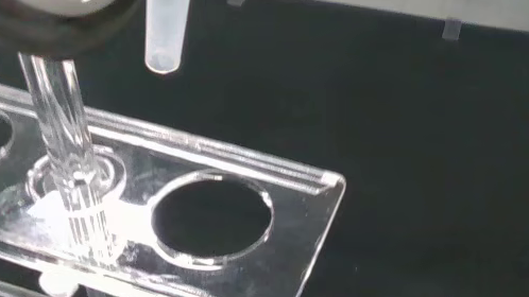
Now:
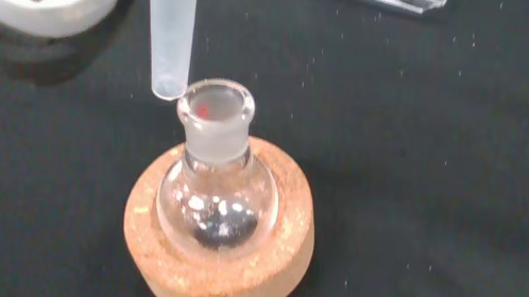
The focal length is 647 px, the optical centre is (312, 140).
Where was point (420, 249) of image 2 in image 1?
out of view
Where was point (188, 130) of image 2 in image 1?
out of view
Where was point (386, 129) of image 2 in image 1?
out of view
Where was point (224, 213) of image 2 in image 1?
out of view
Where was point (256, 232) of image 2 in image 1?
out of view
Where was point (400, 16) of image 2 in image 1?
out of view
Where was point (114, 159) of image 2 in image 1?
out of view
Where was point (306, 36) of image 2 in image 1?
out of view
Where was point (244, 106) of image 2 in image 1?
out of view
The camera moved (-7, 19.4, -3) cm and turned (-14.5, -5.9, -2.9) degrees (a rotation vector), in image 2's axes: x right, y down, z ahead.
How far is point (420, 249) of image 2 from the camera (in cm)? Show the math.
Match in image 1: out of view, so can't triangulate
Estimated depth ≈ 29.4 cm
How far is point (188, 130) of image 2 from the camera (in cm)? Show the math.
Match in image 1: out of view, so can't triangulate
Estimated depth ≈ 22.9 cm
